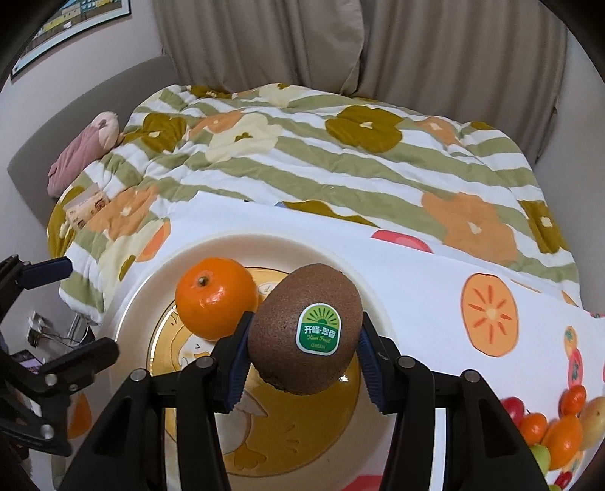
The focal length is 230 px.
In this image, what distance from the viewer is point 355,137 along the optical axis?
2.065 feet

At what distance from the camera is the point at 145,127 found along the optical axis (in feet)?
2.251

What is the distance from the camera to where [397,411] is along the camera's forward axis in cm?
6.2

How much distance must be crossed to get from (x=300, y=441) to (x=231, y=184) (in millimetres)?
564

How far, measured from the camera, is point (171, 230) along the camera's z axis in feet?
0.737

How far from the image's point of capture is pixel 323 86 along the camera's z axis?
83.1 cm

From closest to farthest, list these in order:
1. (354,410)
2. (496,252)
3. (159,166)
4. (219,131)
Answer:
(354,410), (496,252), (159,166), (219,131)

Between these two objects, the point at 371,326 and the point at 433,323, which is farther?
the point at 433,323

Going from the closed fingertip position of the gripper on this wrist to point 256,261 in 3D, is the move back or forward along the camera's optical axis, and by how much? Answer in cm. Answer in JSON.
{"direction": "forward", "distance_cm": 4.8}

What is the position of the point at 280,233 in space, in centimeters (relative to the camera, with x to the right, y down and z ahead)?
(-1.6, -1.9, 17.1)

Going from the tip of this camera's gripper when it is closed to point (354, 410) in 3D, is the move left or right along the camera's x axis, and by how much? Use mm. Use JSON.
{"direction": "right", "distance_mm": 32}

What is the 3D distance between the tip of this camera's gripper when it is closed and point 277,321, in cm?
4.2

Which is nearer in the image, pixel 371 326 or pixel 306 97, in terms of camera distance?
pixel 371 326

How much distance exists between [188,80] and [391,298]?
1.569m

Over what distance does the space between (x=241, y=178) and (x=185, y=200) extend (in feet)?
0.531

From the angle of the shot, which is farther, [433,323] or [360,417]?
[433,323]

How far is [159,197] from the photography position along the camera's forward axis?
55.3cm

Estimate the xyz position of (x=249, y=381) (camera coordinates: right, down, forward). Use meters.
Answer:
(-0.036, 0.083, 0.139)

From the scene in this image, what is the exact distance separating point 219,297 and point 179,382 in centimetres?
6.9

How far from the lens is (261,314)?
0.097m

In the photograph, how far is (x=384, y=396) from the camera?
0.211ft

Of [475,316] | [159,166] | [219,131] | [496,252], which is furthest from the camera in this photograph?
[219,131]

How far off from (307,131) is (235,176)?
279 mm

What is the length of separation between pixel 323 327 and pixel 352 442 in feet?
0.274

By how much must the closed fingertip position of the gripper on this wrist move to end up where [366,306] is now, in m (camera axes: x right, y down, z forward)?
(0.039, -0.007, 0.009)

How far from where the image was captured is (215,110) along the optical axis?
2.717 feet

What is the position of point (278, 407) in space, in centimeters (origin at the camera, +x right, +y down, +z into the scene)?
(-1.6, 9.7, 12.8)
